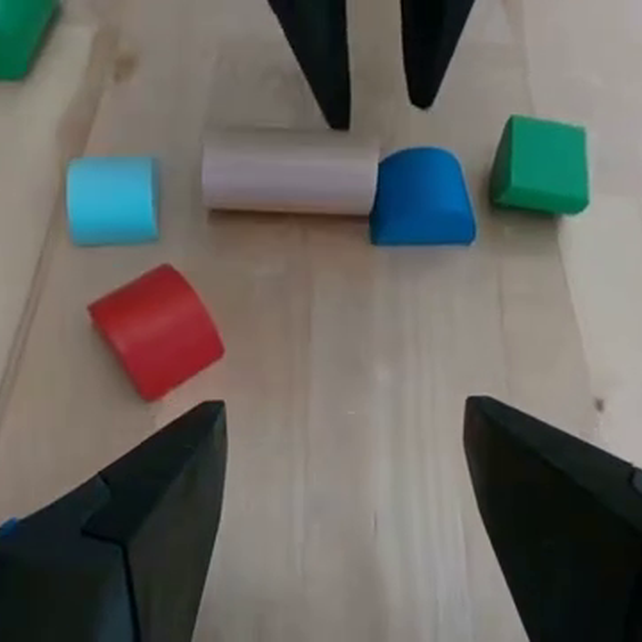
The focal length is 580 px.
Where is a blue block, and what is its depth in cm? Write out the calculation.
Pixel: (423, 207)
Edges: (423, 148), (423, 243)
Size in pixels = 243 − 148 = 95 px
Physical size ≈ 3.4 cm
Distance from the camera = focal length × physical size / size in pixels = 580 × 3.4 / 95 = 20.8 cm
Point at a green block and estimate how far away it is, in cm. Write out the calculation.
Pixel: (539, 181)
Edges: (497, 159), (587, 171)
Size in pixels = √((587 − 497)² + (171 − 159)²) = 91 px
Physical size ≈ 3.2 cm
Distance from the camera = focal length × physical size / size in pixels = 580 × 3.2 / 91 = 20.4 cm
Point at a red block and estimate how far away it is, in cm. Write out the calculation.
Pixel: (150, 318)
Edges: (128, 284), (189, 376)
Size in pixels = √((189 − 128)² + (376 − 284)²) = 110 px
Physical size ≈ 3.4 cm
Distance from the camera = focal length × physical size / size in pixels = 580 × 3.4 / 110 = 17.9 cm
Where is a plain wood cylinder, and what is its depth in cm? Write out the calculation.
Pixel: (273, 170)
Edges: (202, 167), (376, 174)
Size in pixels = √((376 − 202)² + (174 − 167)²) = 174 px
Physical size ≈ 6.1 cm
Distance from the camera = focal length × physical size / size in pixels = 580 × 6.1 / 174 = 20.3 cm
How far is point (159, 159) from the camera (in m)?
0.23
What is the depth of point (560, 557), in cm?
7.4
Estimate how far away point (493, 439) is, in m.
0.09
